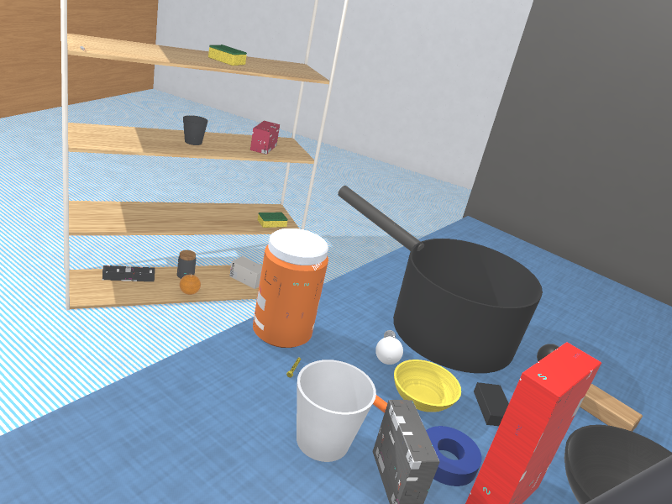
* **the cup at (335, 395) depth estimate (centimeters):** 68
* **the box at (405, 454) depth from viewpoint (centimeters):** 58
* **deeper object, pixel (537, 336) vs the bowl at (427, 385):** pixel (537, 336)
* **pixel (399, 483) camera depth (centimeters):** 59
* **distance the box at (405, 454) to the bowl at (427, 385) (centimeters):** 21
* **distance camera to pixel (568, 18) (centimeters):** 116
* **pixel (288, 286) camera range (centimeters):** 75
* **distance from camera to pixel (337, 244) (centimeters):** 293
